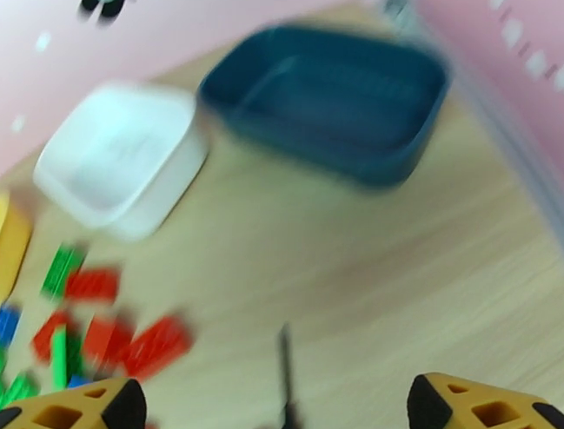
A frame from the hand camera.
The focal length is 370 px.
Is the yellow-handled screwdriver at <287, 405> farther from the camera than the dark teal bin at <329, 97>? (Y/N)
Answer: N.
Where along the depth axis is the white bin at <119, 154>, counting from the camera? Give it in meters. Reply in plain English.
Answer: The white bin at <119, 154> has a depth from the camera of 0.455 m.
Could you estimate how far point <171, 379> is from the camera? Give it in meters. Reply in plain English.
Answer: Measured from the camera, point <171, 379> is 0.286 m away.
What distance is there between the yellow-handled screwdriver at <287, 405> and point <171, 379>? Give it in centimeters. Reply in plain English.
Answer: The distance separating the yellow-handled screwdriver at <287, 405> and point <171, 379> is roughly 10.8 cm.
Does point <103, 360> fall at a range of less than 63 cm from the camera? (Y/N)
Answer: Y.
